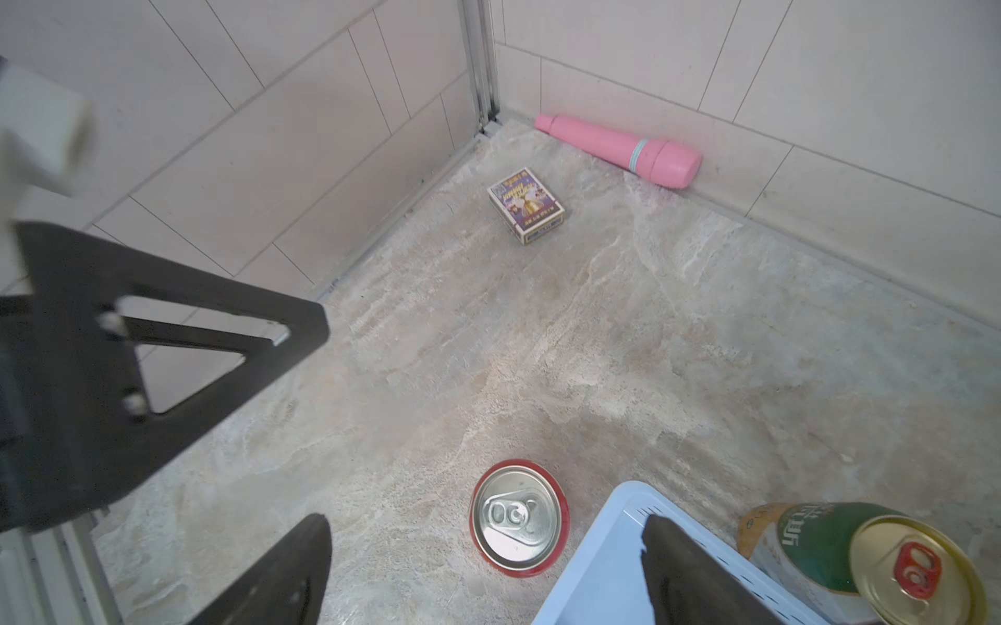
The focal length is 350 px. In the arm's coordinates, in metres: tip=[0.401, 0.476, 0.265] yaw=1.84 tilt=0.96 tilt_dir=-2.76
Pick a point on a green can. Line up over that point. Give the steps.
Green can: at (863, 563)
Where the gripper would land: (522, 532)
Error right in the picture ≈ 0.173 m
Error up in the picture ≈ -0.011 m
Picture right, in the arm's axes = (cos(yaw), sin(yaw)) = (cos(1.84), sin(1.84)) = (-0.266, 0.964)
Picture up, in the arm's axes = (-sin(yaw), cos(yaw)) = (-0.964, -0.266)
Move = error right · picture right + error up · picture up = 0.173 · (-0.266, 0.964) + (-0.011) · (-0.964, -0.266) = (-0.035, 0.170) m
Goal = tip + move = (0.401, 0.476) + (-0.035, 0.170) = (0.366, 0.646) m
Distance to move = √((-0.035)² + 0.170²) = 0.174 m
Lined up before the move (within 0.02 m)? 0.174 ≥ 0.02, so no
